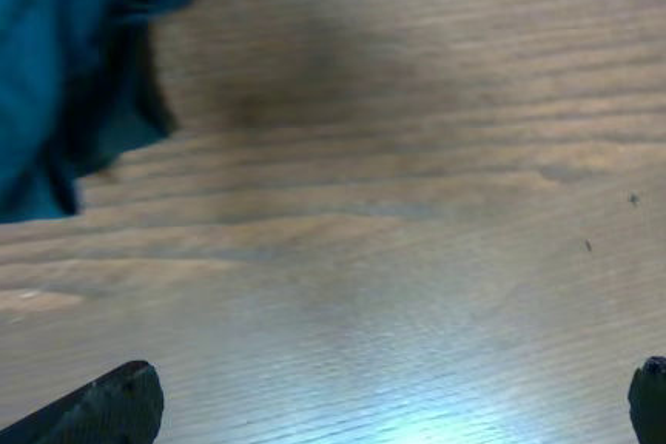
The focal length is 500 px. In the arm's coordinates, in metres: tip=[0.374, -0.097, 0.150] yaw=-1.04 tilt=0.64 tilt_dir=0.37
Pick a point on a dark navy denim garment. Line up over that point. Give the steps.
Dark navy denim garment: at (33, 2)
Where the gripper would land: (358, 330)
Gap right in the picture ~ -0.113 m
Gap up in the picture ~ 0.110 m
Picture right, in the arm's axes = (cos(yaw), sin(yaw)) = (cos(-1.04), sin(-1.04)) = (0.506, -0.862)
Picture up, in the arm's axes = (-sin(yaw), cos(yaw)) = (0.862, 0.506)
Move = gap right * picture right + gap up * picture up = -0.113 * (0.506, -0.862) + 0.110 * (0.862, 0.506) = (0.038, 0.153) m
New position = tip + move = (0.374, -0.097) + (0.038, 0.153) = (0.412, 0.056) m
Distance to move = sqrt(0.038**2 + 0.153**2) = 0.158 m
Lined up before moving (within 0.02 m)? 0.158 >= 0.02, so no
